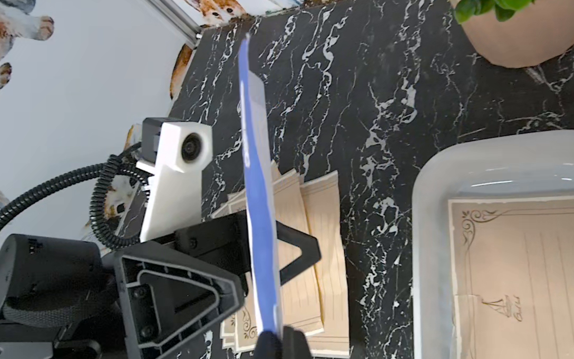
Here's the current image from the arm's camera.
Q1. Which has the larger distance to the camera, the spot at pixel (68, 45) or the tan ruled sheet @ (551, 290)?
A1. the spot at pixel (68, 45)

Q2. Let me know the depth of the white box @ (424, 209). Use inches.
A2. roughly 13.2 in

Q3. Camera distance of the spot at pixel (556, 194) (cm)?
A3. roughly 32.4 cm

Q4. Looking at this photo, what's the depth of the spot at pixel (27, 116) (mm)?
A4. roughly 628 mm

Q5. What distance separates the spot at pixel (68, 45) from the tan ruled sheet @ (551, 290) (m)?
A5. roughly 0.801 m

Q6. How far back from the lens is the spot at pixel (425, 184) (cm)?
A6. roughly 33.9 cm

